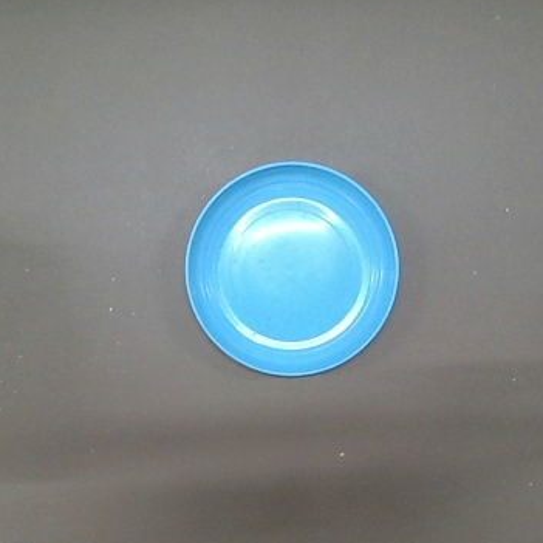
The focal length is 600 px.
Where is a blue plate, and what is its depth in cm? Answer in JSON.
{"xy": [293, 265], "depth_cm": 57.1}
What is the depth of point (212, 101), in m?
0.565
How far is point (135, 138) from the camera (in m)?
0.570
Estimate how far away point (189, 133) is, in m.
0.569
